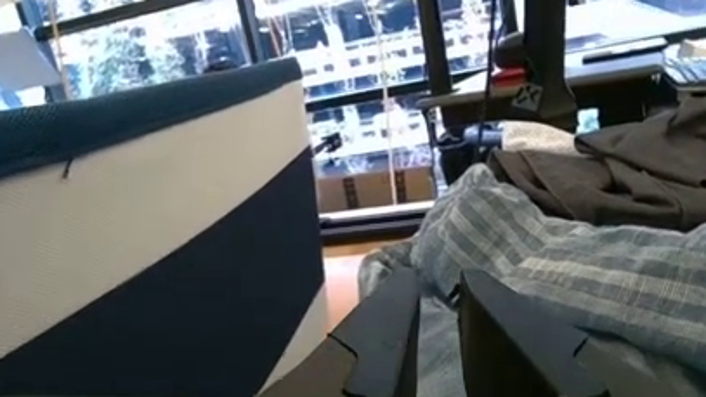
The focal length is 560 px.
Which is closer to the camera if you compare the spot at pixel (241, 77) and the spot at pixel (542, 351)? That would be the spot at pixel (542, 351).
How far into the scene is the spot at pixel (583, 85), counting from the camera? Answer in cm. The camera is 107.6cm from the spot at pixel (583, 85).
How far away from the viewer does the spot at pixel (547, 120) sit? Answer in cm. It's 69.1cm away.
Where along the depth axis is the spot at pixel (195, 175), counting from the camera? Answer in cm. Roughly 13.7cm from the viewpoint.
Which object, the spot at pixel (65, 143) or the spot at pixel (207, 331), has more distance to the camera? The spot at pixel (207, 331).
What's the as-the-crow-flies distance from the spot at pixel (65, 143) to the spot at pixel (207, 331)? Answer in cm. approx 6.8cm
